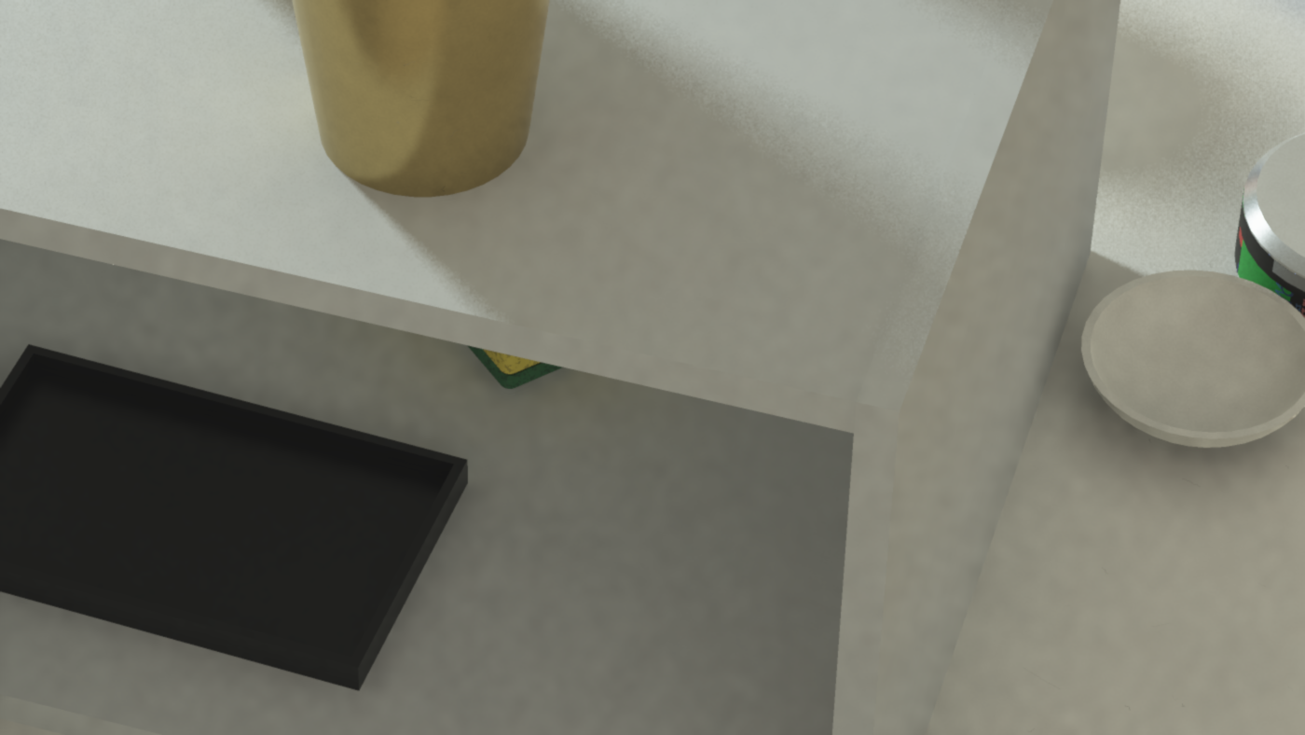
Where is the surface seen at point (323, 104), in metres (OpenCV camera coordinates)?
(-0.090, -0.072, 1.206)

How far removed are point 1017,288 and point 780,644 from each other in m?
0.136

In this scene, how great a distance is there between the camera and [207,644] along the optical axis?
1.373 meters

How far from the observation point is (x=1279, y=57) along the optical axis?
1605mm

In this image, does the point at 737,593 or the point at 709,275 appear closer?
the point at 709,275

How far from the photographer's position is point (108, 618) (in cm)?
138.1

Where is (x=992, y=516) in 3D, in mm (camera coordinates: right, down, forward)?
(109, 48, 1416)

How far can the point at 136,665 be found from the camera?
1369 millimetres

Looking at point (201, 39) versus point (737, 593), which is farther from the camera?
point (737, 593)

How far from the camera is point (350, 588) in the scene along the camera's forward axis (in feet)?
4.561

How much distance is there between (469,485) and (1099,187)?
27.1 centimetres

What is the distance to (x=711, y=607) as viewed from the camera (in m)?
1.391

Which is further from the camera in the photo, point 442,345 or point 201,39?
point 442,345

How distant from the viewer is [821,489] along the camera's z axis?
142.9cm

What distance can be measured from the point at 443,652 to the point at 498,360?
120 millimetres

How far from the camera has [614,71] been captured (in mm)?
1255

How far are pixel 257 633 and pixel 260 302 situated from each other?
16.0 centimetres
